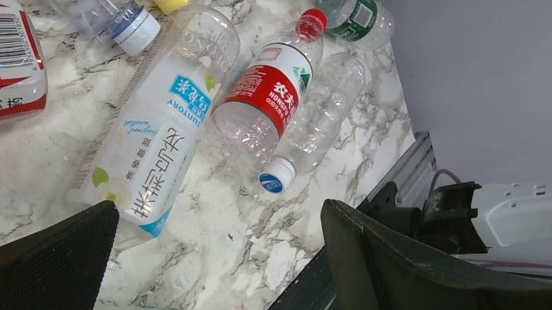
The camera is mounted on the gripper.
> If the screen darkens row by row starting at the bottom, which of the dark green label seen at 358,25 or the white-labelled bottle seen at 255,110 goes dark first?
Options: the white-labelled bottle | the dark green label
the white-labelled bottle
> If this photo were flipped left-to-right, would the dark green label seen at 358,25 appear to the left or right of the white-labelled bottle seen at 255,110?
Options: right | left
left
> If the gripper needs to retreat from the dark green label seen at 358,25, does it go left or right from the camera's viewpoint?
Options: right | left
left
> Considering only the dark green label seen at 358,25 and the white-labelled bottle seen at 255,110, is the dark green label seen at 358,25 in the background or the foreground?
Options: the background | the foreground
the background
